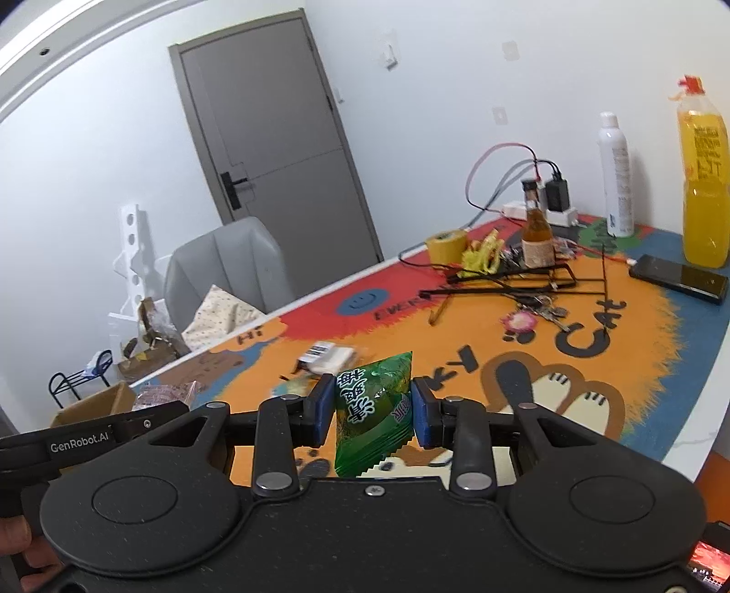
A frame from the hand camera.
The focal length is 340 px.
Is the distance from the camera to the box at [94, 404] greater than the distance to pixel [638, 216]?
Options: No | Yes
No
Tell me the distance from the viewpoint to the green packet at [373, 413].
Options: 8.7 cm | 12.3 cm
12.3 cm
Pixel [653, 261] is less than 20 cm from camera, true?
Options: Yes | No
No
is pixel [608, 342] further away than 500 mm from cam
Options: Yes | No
No
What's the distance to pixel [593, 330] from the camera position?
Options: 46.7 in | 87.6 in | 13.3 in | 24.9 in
13.3 in
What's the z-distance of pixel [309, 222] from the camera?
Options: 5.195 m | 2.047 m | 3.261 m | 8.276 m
2.047 m
